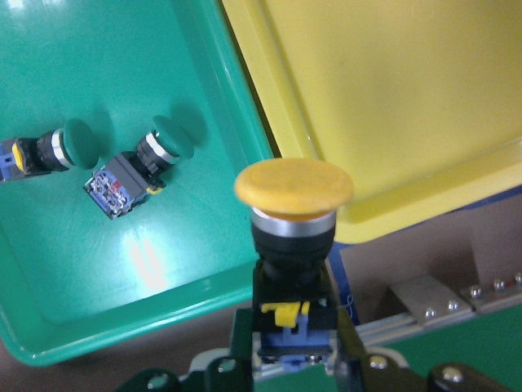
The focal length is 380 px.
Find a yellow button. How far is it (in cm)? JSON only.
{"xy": [290, 188], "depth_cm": 12.1}
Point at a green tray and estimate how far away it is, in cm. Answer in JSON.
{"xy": [90, 282], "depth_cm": 31.5}
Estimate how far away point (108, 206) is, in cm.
27.8
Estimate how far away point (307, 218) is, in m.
0.120
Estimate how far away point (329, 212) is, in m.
0.123
